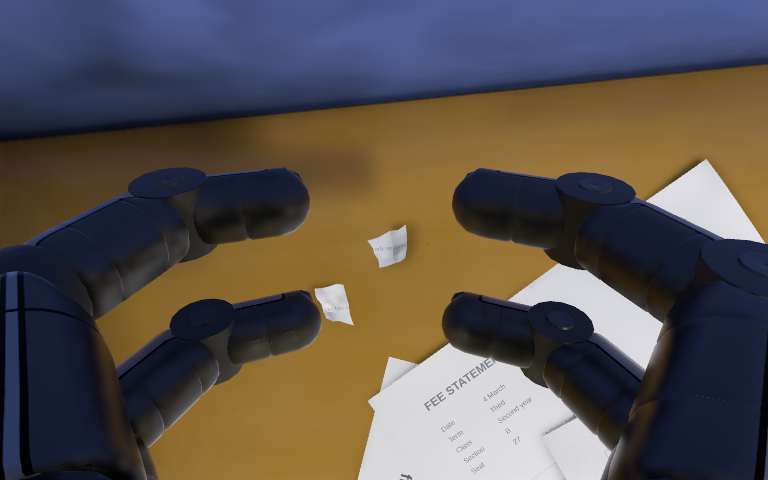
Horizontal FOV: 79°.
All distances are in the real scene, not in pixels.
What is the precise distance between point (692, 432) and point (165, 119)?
0.26 meters

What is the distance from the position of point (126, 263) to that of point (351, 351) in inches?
6.59

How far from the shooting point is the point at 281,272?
0.794ft

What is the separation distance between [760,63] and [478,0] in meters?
0.19

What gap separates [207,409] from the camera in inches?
9.52

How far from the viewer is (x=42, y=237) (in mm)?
81

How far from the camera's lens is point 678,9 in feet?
0.57

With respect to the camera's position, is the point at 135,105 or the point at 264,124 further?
the point at 264,124

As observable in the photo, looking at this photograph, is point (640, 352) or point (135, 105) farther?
point (640, 352)

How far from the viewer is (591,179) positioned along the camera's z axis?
101mm

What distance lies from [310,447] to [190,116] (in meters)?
0.18

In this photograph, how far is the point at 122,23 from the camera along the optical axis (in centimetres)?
14.5

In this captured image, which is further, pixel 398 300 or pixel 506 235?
pixel 398 300

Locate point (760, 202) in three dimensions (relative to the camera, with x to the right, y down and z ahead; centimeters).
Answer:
(19.1, -1.9, 23.9)

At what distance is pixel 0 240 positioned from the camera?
0.801ft

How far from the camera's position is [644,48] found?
20.9 centimetres

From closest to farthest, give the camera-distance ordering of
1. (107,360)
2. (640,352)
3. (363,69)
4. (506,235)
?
1. (107,360)
2. (506,235)
3. (363,69)
4. (640,352)

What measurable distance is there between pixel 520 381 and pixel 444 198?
10.1 cm

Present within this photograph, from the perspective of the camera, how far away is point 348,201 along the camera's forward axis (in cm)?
24.2

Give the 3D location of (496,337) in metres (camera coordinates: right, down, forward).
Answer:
(0.029, 0.025, 0.120)

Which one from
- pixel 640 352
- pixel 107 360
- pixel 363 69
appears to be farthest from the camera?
pixel 640 352

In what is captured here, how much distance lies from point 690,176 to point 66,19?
0.27 metres

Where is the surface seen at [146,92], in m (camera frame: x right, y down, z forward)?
(-0.103, -0.064, 0.203)
